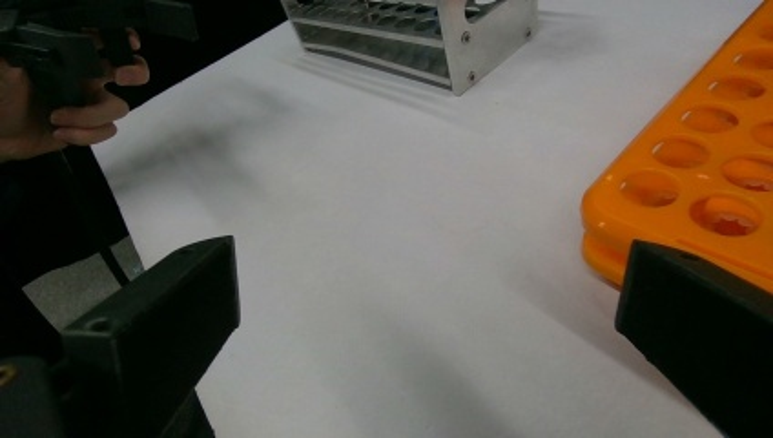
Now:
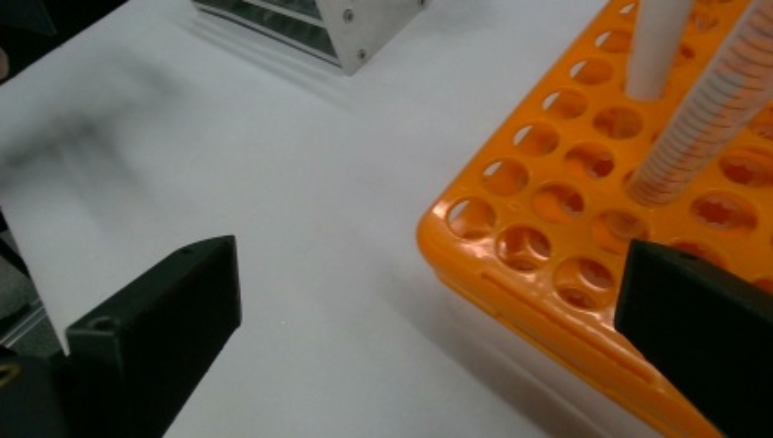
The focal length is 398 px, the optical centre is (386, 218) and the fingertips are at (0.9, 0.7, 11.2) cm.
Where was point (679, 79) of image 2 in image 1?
out of view
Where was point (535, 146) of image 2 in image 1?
[708, 126]
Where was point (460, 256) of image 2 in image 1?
[645, 223]
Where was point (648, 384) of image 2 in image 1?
out of view
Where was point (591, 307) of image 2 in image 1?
out of view
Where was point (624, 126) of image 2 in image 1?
out of view
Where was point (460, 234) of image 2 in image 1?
[639, 203]
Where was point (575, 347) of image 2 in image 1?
out of view
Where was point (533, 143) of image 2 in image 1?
[705, 123]
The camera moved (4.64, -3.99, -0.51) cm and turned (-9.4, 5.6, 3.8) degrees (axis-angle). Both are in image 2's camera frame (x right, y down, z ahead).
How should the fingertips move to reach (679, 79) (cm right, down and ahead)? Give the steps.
Match in image 1: out of view, so can't triangulate
Depth by eye ≈ 16.0 cm
Right of the camera ≈ 11.9 cm
Down from the camera ≈ -5.7 cm
Offset = (right, down, depth) - fingertips = (11.9, -5.7, 16.0) - (0.9, 0.7, 11.2) = (11.0, -6.4, 4.8) cm
Between the fingers? no
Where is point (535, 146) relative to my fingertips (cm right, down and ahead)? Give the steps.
Match in image 1: (708, 126)
Lens distortion: small
Without the rotation = (708, 126) rotated by (9.4, -5.6, -3.8) degrees = (655, 43)
Parallax in x = 655 - 535 = 120 px
Pixels from centre = 655 - 386 = 269 px
Depth = (focal length × move right - pixels from centre × move ahead) / parallax = (398 × 4.64 - 269 × (-0.51)) / 120 = (1846.72 - (-137.19)) / 120 = 1983.91 / 120 = 16.5 cm
Right of the camera = (x - centre x) × depth / focal length = (535 - 386) × 16.5 / 398 = 6.2 cm
Down from the camera = (y - centre y) × depth / focal length = (146 - 218) × 16.5 / 398 = -3.0 cm
Offset = (right, down, depth) - fingertips = (6.2, -3.0, 16.5) - (0.9, 0.7, 11.2) = (5.3, -3.7, 5.3) cm
Between the fingers? no
